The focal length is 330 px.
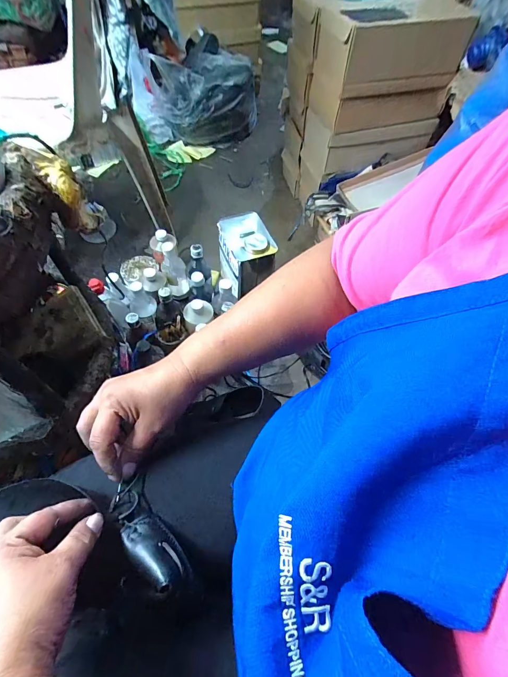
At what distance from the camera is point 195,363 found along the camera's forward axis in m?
0.310

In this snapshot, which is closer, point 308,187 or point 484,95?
point 484,95

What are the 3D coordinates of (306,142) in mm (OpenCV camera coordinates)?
(160, -603, 1095)

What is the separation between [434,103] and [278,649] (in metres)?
1.209

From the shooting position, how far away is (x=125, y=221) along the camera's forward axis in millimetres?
1144

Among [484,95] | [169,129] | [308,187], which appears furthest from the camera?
[169,129]

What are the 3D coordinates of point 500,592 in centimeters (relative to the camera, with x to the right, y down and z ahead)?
(9.2, 9.5, 11.9)

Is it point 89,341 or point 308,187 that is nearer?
point 89,341

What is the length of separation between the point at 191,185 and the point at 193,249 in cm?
57.4

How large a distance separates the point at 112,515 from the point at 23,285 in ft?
0.882

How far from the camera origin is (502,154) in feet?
0.601

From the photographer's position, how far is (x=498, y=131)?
19.5 cm

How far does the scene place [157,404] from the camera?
0.965ft

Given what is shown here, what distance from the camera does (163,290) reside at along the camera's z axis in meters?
0.774

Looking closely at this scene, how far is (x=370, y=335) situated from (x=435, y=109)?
3.488 feet

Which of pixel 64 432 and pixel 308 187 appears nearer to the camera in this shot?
pixel 64 432

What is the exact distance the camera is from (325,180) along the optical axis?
3.394 ft

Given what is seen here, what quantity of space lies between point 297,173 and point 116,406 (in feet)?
3.736

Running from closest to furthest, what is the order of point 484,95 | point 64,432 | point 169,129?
point 64,432 → point 484,95 → point 169,129

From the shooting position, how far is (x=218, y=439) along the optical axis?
0.334 metres

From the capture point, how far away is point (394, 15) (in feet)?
2.631

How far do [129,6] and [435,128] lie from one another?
2.664 ft

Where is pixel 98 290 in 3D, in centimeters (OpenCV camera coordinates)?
(-34.1, -10.0, 71.8)
